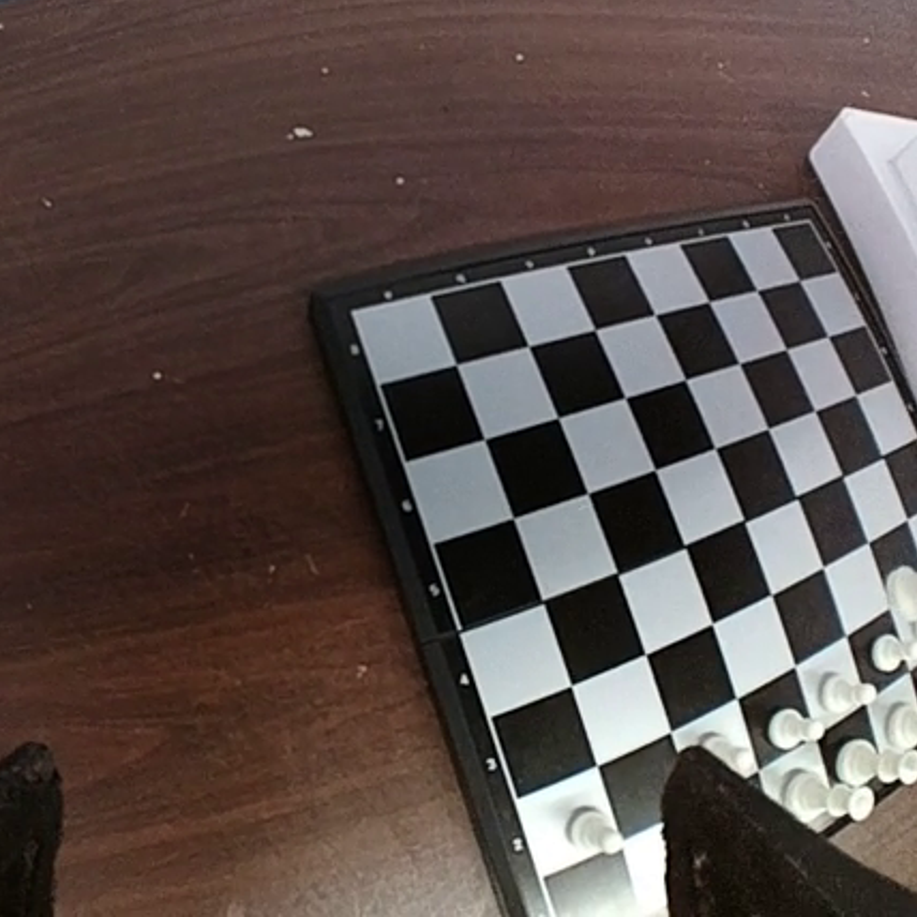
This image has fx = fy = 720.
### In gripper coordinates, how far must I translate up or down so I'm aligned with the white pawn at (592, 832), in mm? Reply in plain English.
It's 132 mm down in the gripper's frame.

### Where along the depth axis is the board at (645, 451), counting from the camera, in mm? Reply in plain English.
It's about 270 mm away.

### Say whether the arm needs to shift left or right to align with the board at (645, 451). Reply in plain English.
Hmm, right.

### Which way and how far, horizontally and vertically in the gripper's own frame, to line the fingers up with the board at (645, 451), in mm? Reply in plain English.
It's 111 mm right and 34 mm down in the gripper's frame.

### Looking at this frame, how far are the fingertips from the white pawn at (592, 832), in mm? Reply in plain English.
The white pawn at (592, 832) is 172 mm away.

